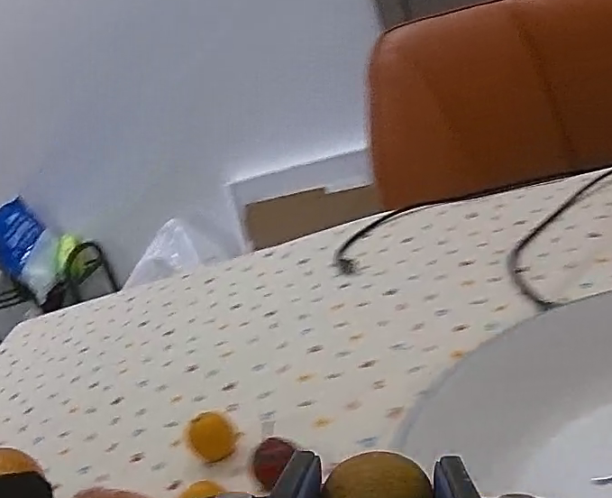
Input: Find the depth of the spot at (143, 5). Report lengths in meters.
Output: It's roughly 1.752 m from the lens.
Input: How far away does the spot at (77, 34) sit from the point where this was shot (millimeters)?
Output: 1813 mm or so.
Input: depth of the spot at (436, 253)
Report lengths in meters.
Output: Roughly 0.486 m.
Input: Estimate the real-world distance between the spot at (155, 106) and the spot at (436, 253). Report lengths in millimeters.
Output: That's roughly 1520 mm.
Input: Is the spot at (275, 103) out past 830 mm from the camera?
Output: yes
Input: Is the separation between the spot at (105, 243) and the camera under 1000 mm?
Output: no
